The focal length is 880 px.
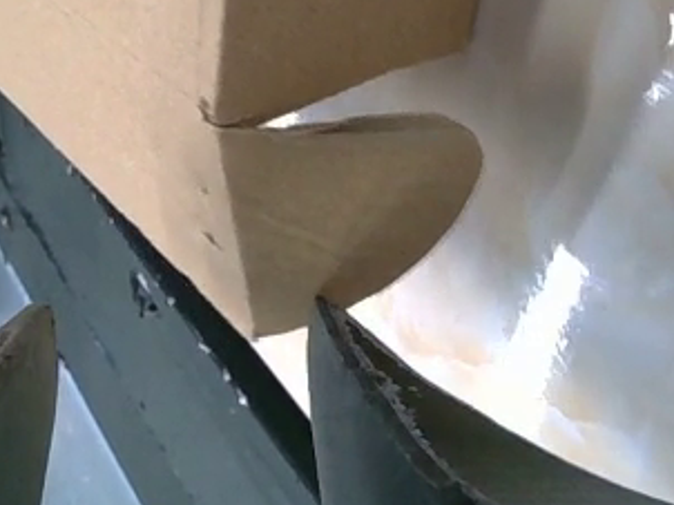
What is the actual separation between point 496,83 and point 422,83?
1.8 centimetres

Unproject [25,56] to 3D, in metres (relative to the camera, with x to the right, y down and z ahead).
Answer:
(-0.068, -0.043, 0.183)

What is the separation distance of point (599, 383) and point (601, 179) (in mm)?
34

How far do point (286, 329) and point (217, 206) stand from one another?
25mm

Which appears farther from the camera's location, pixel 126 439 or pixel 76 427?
pixel 76 427

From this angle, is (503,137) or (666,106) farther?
(503,137)

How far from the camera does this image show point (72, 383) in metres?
0.407

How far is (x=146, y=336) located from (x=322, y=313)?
7.35 inches

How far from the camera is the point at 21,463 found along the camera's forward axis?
0.110 m

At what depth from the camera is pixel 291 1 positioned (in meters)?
0.118

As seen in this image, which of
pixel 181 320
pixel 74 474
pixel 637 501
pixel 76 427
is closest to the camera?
pixel 637 501

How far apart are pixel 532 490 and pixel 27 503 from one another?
71 mm

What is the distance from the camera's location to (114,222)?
316 mm

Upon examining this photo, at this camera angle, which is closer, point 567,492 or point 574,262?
point 567,492

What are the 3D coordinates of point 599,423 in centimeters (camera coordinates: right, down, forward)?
(4.2, 2.7, 15.1)

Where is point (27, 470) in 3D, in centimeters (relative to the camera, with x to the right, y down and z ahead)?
(-4.2, 3.0, 11.6)

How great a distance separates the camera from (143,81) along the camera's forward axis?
0.459 ft

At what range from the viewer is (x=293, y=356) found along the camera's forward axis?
0.231 meters

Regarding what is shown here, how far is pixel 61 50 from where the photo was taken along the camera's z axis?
164 millimetres

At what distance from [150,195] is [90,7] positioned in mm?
35

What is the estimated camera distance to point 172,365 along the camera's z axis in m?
0.299

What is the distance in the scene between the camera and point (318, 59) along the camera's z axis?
128mm

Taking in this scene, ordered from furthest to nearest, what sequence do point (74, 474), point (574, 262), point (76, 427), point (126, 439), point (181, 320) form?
point (74, 474), point (76, 427), point (126, 439), point (181, 320), point (574, 262)
